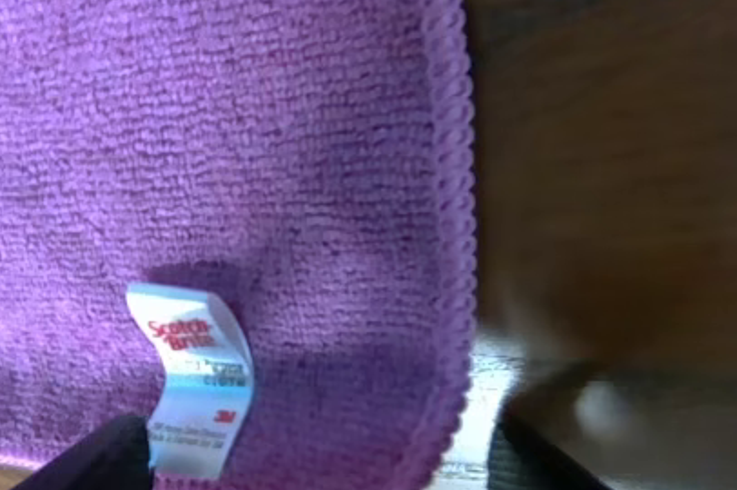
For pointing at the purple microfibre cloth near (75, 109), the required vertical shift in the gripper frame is up.
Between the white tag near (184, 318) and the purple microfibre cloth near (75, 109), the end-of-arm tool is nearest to the white tag.
